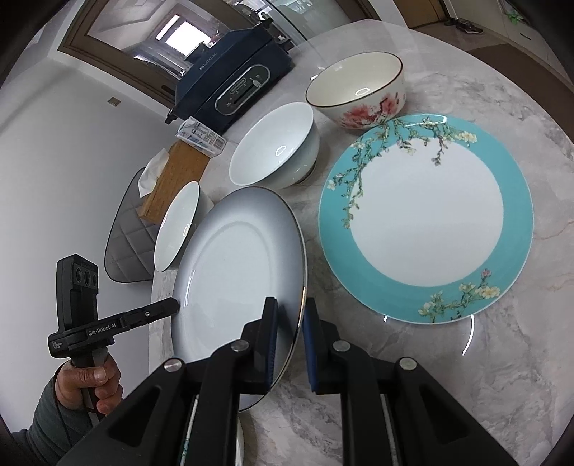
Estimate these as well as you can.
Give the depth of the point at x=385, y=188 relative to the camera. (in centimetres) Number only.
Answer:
17.7
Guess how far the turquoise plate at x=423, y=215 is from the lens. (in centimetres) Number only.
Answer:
15.0
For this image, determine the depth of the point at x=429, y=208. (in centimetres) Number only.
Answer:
14.8
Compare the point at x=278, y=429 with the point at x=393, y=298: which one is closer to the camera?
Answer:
point at x=393, y=298
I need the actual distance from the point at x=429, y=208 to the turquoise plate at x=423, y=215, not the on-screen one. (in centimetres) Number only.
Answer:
0.8
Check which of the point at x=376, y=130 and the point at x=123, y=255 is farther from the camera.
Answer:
point at x=123, y=255
